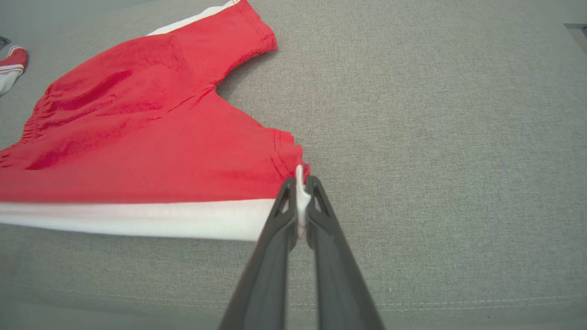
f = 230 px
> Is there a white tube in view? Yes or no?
No.
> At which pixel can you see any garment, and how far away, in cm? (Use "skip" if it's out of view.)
(137, 151), 23.6 cm
